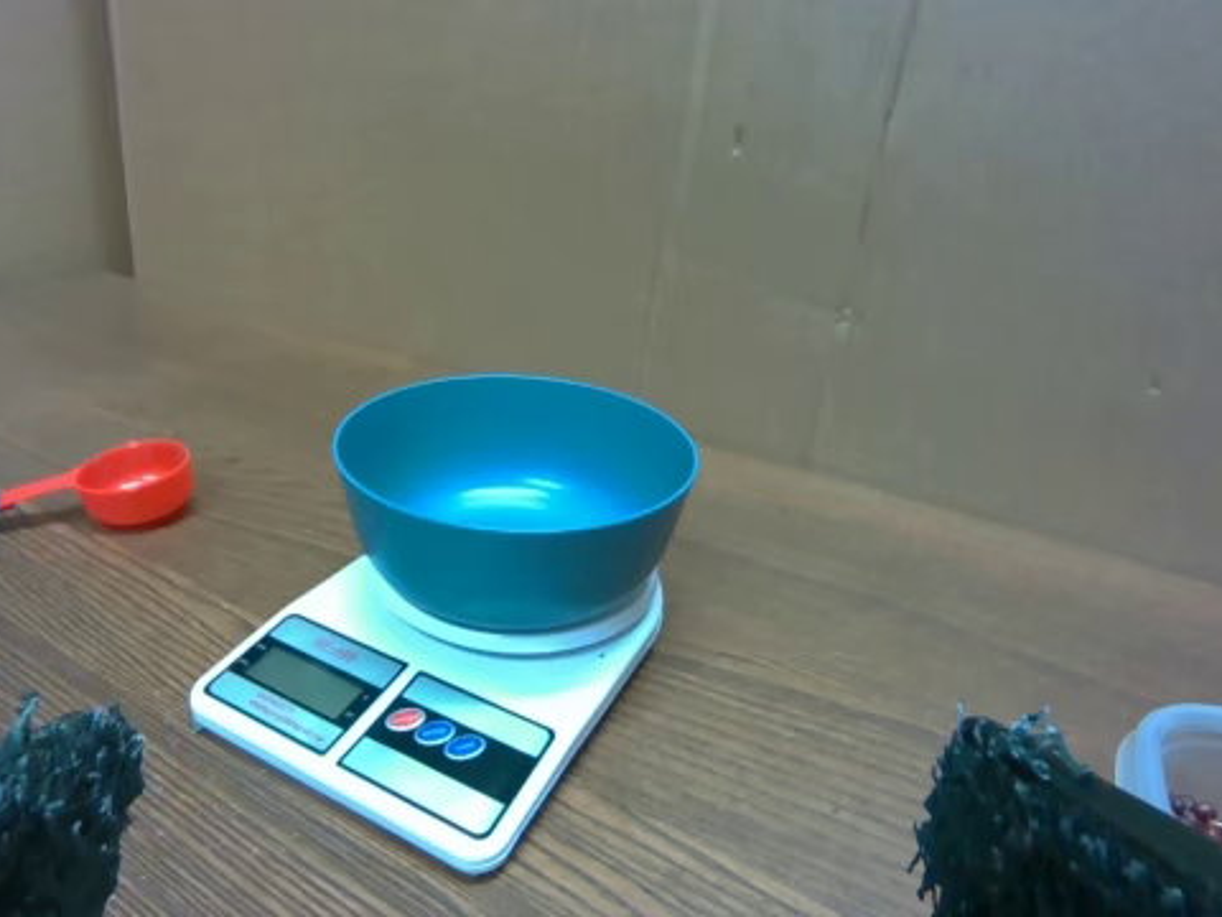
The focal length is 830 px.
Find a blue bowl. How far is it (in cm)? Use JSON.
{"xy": [518, 475], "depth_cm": 46.1}
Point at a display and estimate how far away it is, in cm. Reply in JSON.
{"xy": [286, 673], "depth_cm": 35.1}
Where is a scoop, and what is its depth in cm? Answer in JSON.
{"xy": [133, 480], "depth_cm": 50.2}
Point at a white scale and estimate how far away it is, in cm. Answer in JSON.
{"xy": [428, 717], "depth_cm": 33.3}
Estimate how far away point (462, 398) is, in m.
0.446
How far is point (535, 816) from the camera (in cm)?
31.6
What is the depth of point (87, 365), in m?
0.719
